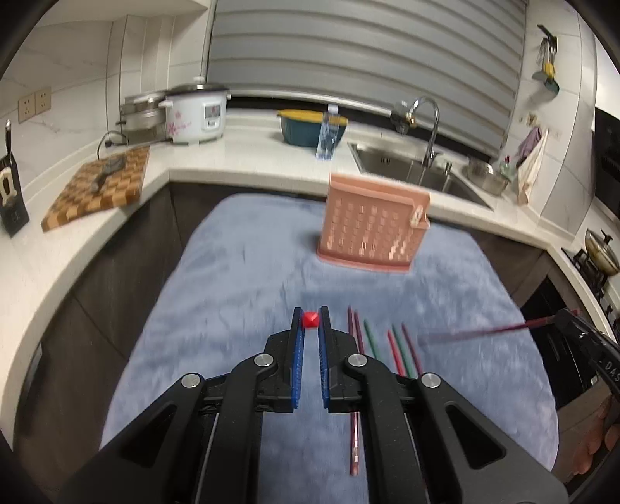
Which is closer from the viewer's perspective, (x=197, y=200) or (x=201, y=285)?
(x=201, y=285)

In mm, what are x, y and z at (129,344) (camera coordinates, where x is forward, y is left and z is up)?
(448, 466, -240)

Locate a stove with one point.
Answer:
[588,272]

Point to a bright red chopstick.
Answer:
(311, 321)

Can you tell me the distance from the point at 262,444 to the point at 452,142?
1.454 m

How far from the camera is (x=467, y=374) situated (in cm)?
26.0

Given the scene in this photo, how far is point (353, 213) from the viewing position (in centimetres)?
36.7

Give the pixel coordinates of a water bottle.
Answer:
(328, 133)

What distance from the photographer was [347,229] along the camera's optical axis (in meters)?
0.388

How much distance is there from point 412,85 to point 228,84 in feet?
2.914

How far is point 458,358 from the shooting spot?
282mm

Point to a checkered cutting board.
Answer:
(101,186)

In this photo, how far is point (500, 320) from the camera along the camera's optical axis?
0.340m

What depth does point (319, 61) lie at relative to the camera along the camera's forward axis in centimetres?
83.5

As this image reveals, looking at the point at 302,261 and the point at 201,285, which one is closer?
the point at 201,285

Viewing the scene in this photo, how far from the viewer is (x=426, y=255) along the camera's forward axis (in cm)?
47.8

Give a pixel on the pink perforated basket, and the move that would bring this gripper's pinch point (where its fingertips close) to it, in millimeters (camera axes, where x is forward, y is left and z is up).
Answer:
(374,228), offset (249, -105, 72)

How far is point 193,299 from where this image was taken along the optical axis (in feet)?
1.044

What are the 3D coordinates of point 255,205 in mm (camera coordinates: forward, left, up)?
(547, 131, 109)

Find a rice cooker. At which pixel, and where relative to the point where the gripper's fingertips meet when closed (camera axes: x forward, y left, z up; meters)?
[196, 114], offset (0.519, 0.390, 0.503)

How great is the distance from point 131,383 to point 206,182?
0.528 metres

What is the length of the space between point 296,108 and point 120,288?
3.470 feet
